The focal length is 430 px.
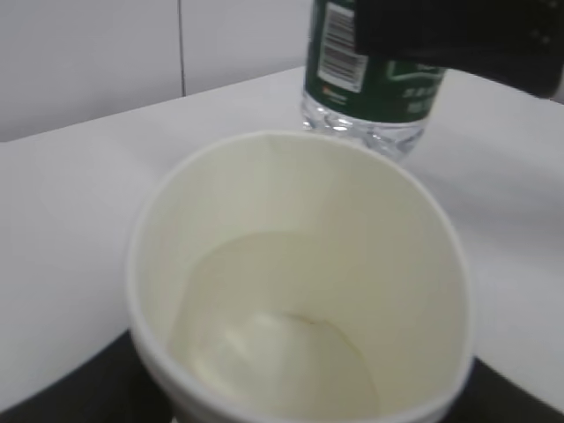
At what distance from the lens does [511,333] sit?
227mm

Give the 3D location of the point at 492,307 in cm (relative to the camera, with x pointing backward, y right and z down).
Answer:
(-24.1, 11.6, 6.1)

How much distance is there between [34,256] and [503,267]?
272 mm

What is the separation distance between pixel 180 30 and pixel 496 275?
34.3 centimetres

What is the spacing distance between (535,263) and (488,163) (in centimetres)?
13.8

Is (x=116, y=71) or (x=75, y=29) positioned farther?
(x=116, y=71)

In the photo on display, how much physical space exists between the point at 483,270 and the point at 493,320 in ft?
0.135

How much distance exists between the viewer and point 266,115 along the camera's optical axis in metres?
0.423

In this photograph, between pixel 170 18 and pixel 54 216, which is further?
pixel 170 18

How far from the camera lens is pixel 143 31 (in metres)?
0.388

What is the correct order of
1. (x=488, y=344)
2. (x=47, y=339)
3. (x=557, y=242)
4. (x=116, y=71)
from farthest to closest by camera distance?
(x=116, y=71)
(x=557, y=242)
(x=488, y=344)
(x=47, y=339)

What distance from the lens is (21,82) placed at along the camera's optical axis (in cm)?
33.0

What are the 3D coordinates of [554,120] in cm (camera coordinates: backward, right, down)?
(-51.4, 32.0, -9.0)

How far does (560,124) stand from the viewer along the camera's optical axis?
1.657ft

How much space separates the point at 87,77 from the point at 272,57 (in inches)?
9.09

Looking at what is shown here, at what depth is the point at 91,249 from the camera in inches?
9.51

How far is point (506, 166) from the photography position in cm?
39.3

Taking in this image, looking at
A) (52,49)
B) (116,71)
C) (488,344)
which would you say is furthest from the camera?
(116,71)

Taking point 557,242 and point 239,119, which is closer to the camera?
point 557,242

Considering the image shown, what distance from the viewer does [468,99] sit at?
53.7 cm

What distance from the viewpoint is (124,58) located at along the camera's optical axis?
386 mm

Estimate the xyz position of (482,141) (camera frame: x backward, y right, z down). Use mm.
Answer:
(-433, 199, -55)

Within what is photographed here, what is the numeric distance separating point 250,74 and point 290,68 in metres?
0.070
